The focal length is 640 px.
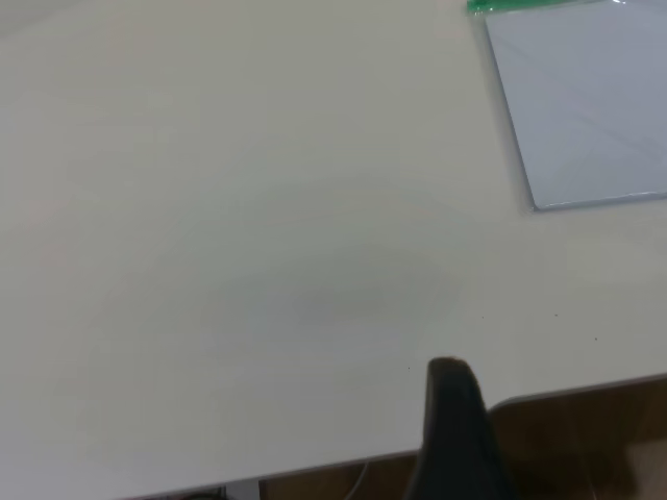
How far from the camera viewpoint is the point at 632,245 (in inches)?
19.97

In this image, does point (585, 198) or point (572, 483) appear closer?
point (585, 198)

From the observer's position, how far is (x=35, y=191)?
55.6 cm

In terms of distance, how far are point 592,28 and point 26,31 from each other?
54.6 cm

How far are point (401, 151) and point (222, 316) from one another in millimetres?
209

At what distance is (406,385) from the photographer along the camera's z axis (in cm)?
46.7

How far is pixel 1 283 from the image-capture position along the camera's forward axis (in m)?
0.520

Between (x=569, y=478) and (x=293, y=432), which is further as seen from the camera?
(x=569, y=478)

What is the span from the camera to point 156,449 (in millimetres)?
457

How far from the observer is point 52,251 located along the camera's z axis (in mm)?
530

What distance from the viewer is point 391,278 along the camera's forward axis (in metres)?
0.505

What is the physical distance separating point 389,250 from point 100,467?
0.266 meters

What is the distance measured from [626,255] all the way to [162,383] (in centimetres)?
37.0

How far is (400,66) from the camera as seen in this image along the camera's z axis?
59.6 centimetres

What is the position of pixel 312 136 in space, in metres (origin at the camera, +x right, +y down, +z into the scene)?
(-0.025, -0.107, 0.567)

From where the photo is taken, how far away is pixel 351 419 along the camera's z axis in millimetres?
459

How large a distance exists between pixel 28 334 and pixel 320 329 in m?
0.226

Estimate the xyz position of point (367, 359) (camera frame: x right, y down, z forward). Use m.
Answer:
(0.020, 0.077, 0.477)

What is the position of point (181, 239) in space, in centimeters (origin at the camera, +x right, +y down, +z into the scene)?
(-13.1, -1.5, 52.9)

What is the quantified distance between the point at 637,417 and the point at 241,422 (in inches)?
39.64
